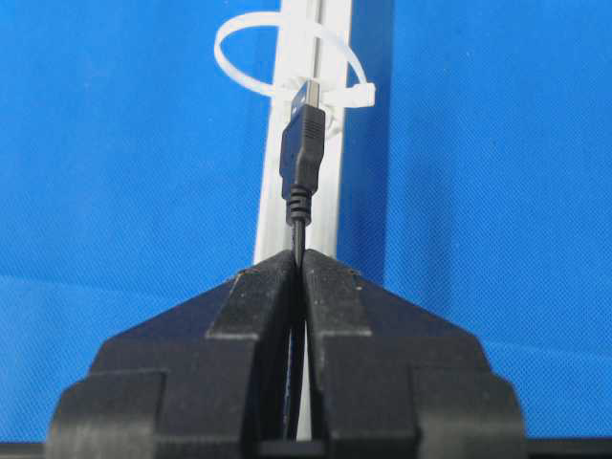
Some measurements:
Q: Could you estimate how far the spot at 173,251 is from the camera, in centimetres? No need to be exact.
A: Approx. 25 centimetres
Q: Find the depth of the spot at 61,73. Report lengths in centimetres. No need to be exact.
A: Approx. 27 centimetres
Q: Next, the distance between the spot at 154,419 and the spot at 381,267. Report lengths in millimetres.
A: Approx. 182 millimetres
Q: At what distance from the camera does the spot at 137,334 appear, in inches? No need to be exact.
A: Approx. 4 inches
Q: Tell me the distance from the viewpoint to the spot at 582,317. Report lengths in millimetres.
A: Approx. 250 millimetres
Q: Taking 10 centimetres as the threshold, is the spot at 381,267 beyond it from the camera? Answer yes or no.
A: Yes
